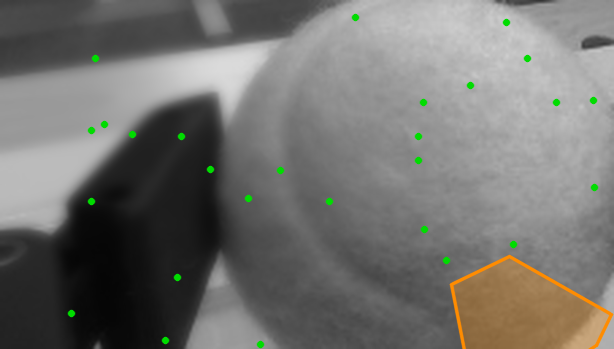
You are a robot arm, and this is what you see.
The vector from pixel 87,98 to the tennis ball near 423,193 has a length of 0.37 meters.
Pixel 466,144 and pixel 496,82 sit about 0.01 meters from each other.
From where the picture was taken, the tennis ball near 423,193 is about 0.08 meters away.
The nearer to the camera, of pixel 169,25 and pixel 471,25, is pixel 471,25.
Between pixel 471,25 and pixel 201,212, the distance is 0.05 meters.
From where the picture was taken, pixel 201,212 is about 0.10 meters away.
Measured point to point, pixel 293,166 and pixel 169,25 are 1.68 meters apart.
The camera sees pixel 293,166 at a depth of 0.09 meters.
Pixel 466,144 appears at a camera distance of 0.08 meters.
